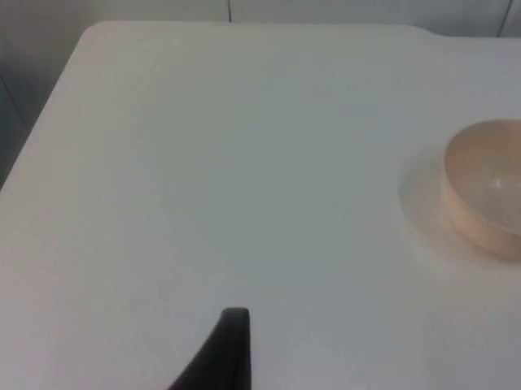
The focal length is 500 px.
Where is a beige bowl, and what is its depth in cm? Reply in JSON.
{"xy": [482, 158], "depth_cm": 51.8}
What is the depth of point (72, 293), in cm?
44.2
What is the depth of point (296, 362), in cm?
40.2
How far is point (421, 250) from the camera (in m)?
0.473
